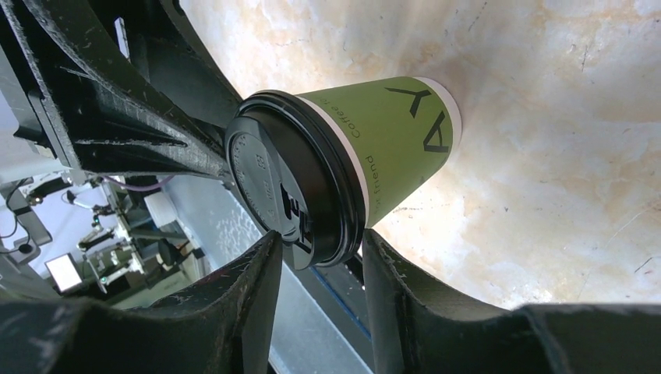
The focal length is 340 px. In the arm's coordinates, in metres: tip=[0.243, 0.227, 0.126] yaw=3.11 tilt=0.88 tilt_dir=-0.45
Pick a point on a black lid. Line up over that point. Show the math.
Black lid: pixel (288, 169)
Going straight down, the gripper lands at: (321, 235)
Gap right in the image ~ -0.010 m
Gap up in the image ~ 0.033 m
Image right, in the arm's axes = (cos(yaw), sin(yaw)) = (cos(3.11), sin(3.11)) = (-1.000, 0.032)
Image up, in the arm's axes = (-sin(yaw), cos(yaw)) = (-0.032, -1.000)
Move = gap right * image right + gap up * image up = -0.010 * (-1.000, 0.032) + 0.033 * (-0.032, -1.000) = (0.009, -0.033) m
Goal = tip + move = (0.243, 0.227) + (0.009, -0.033) = (0.252, 0.194) m
Length of the move = sqrt(0.009**2 + (-0.033)**2) = 0.034 m
Lined up to begin with (within 0.02 m)? 0.034 >= 0.02, so no
